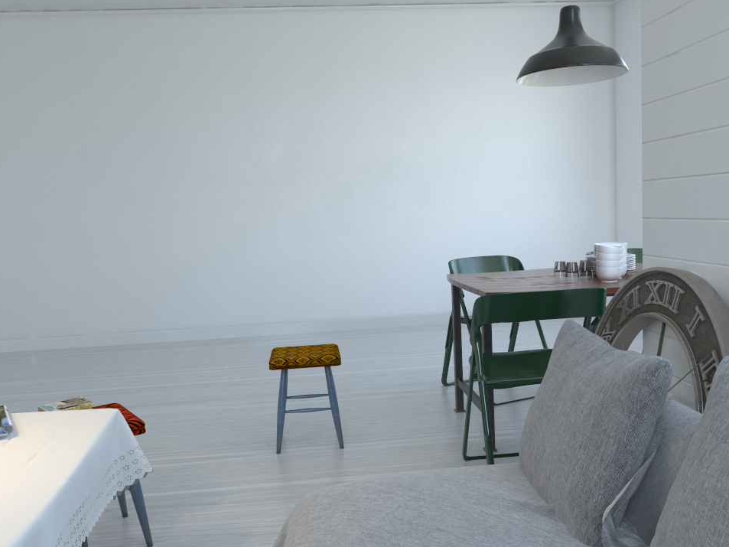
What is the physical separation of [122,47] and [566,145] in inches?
203

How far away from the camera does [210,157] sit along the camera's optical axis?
765 cm

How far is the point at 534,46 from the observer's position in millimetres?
7855

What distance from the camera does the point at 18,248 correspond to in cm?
757

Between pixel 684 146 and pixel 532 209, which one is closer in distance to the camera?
pixel 684 146

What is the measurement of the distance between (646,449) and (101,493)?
1639mm

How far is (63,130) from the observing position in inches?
295

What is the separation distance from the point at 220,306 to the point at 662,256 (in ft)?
19.5

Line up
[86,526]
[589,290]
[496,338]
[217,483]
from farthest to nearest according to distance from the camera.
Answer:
[496,338] > [217,483] > [589,290] > [86,526]

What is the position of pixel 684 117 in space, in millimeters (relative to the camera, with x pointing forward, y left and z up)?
(2376, -1126, 550)

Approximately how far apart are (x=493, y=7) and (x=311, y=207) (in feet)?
10.1

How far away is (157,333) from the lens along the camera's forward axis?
7753 mm

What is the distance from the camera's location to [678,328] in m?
2.31

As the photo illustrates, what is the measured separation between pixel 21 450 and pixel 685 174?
93.9 inches

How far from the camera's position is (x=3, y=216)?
752 cm

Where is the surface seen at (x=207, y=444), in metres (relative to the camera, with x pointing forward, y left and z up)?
(4.18, 0.97, -1.06)

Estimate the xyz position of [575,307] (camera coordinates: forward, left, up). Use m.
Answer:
(3.12, -0.98, -0.16)

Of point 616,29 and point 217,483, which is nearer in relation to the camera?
point 217,483

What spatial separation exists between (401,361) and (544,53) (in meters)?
3.16

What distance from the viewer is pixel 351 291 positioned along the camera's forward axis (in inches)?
312

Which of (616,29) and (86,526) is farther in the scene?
(616,29)

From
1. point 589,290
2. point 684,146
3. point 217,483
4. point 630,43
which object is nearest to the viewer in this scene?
point 684,146

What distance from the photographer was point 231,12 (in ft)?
24.7
